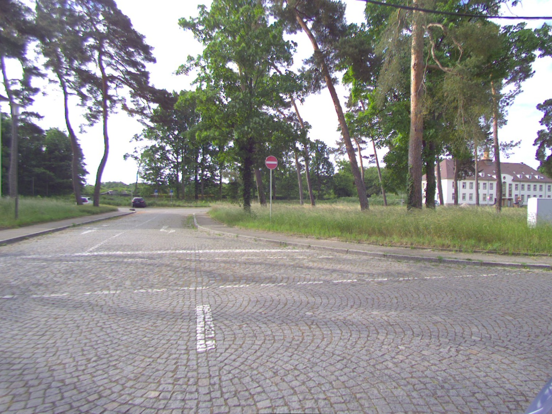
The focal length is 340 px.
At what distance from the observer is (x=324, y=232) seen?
42.6 feet

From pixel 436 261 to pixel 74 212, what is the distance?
944 inches

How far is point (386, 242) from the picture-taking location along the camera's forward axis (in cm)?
1124

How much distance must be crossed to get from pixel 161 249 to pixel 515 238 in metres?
10.7

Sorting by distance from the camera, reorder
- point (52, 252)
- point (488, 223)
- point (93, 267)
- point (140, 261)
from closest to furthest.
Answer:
point (93, 267), point (140, 261), point (52, 252), point (488, 223)

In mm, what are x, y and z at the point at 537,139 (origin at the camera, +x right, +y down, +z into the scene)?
(48378, -11904, 60922)

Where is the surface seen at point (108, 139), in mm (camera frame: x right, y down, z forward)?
(-15817, -6146, 33132)

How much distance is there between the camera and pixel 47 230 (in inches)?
589

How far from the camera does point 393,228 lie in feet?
38.7

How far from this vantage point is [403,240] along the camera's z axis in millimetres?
11052

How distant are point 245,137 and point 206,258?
11086 millimetres

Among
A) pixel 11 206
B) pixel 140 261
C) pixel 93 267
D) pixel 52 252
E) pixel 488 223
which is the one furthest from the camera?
pixel 11 206

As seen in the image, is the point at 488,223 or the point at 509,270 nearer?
the point at 509,270

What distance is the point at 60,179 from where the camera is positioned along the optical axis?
253 feet

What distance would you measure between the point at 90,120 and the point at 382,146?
29.7 m

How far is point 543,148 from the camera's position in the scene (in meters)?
60.4

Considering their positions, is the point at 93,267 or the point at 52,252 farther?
the point at 52,252

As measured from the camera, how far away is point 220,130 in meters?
18.1

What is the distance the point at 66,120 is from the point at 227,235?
32.3 metres

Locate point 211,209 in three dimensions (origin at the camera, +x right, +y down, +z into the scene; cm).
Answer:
(-594, 26, 3218)

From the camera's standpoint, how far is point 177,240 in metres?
12.6

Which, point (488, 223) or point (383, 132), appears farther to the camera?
point (383, 132)

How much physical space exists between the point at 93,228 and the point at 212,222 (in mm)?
6295
